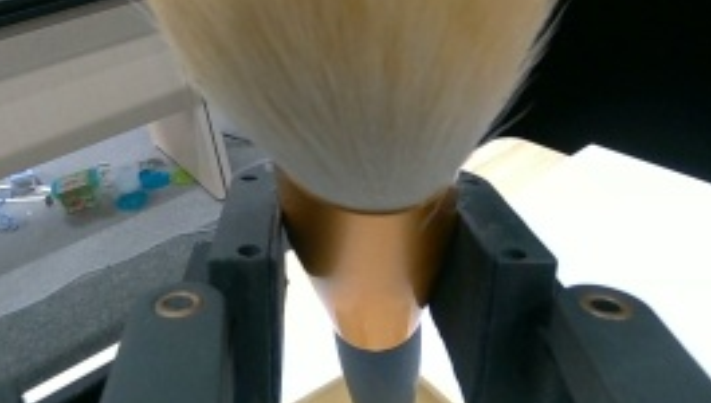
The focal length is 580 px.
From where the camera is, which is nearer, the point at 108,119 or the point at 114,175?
the point at 108,119

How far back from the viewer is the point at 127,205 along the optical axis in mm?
1806

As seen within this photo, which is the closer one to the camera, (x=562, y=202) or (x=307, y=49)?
(x=307, y=49)

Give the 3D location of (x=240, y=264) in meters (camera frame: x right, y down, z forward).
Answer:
(-0.015, 0.008, 0.076)

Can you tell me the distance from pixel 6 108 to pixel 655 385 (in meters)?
1.497

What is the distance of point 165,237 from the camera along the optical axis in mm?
1650

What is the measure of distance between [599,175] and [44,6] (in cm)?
78.1

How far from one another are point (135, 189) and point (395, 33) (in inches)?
75.60

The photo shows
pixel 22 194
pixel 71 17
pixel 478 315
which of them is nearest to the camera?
pixel 478 315

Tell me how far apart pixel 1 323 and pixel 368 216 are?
5.295ft

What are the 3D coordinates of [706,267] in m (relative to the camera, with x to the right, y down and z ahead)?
(0.235, 0.044, 0.412)

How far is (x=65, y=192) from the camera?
1.789m

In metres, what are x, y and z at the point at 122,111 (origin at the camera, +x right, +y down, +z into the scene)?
(-0.608, -0.234, 1.462)

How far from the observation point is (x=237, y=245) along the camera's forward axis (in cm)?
7.9

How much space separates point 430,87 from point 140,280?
61.35 inches

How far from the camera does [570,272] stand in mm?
418

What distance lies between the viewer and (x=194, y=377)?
0.188 ft

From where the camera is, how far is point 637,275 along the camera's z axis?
41.2 centimetres

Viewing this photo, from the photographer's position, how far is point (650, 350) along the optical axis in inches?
2.56

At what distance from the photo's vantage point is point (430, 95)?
66 millimetres

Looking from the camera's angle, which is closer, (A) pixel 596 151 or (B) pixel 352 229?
(B) pixel 352 229

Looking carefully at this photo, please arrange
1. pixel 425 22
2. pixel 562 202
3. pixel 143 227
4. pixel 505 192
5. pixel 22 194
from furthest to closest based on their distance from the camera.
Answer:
pixel 22 194
pixel 143 227
pixel 505 192
pixel 562 202
pixel 425 22
